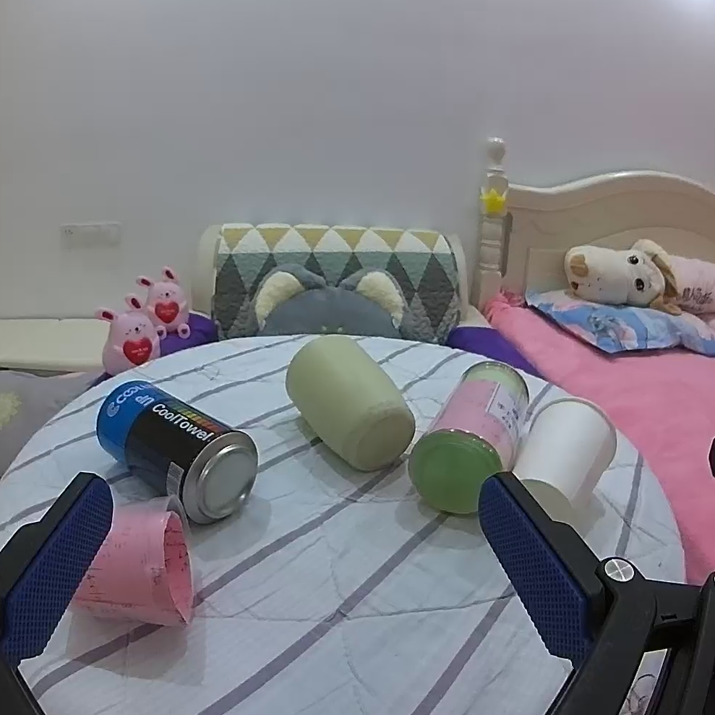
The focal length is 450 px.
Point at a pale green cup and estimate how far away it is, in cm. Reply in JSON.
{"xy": [350, 411], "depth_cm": 31.2}
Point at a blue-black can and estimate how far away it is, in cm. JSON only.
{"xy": [180, 444], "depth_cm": 25.4}
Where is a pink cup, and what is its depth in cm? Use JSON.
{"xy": [144, 570], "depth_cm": 16.6}
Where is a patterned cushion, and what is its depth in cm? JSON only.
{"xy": [339, 285], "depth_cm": 107.7}
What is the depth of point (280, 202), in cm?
126.7
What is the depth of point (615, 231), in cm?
116.9
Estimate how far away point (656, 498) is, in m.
0.25
